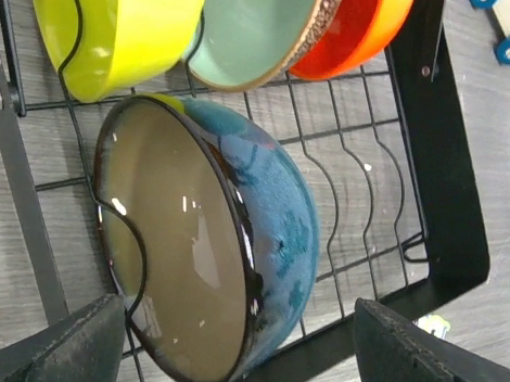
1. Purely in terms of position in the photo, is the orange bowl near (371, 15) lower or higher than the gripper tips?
higher
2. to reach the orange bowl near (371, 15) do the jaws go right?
yes
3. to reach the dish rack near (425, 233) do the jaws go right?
yes
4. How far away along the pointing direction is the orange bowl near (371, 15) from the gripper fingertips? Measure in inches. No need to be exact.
around 6 inches
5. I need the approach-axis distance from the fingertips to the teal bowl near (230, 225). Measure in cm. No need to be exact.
around 2 centimeters
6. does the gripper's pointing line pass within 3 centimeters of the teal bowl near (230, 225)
yes
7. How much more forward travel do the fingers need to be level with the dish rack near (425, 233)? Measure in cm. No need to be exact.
around 16 centimeters
